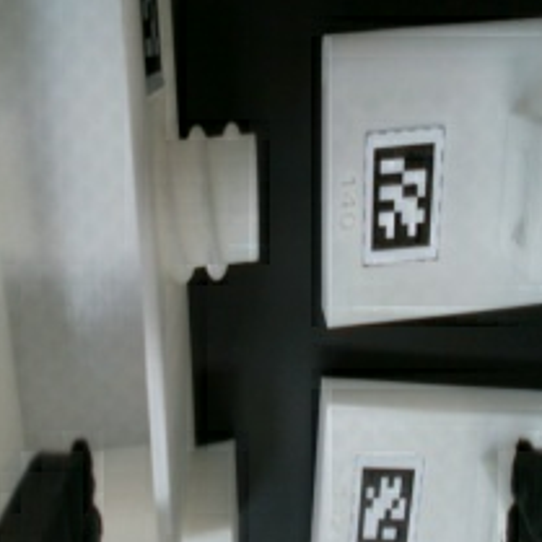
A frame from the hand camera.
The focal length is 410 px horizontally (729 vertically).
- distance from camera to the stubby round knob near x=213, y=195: 10 cm
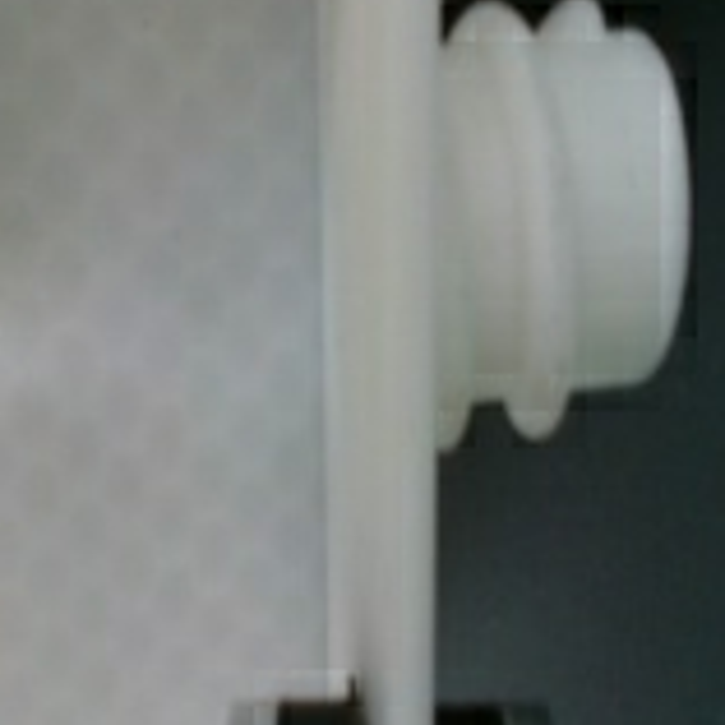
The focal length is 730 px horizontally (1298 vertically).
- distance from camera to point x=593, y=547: 12 cm
